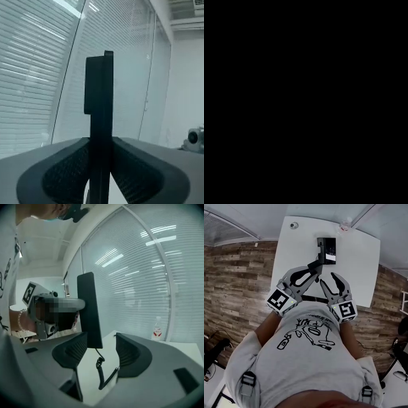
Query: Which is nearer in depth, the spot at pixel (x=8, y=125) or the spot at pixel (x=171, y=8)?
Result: the spot at pixel (x=8, y=125)
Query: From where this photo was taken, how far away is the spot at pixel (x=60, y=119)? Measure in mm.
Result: 592 millimetres
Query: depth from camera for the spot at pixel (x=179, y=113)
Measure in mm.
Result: 2171 millimetres
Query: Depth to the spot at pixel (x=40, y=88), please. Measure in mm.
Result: 520 millimetres
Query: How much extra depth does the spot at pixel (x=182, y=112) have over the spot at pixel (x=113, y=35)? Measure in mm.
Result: 1340 millimetres
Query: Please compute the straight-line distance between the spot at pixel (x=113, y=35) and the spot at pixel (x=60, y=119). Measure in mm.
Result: 644 millimetres
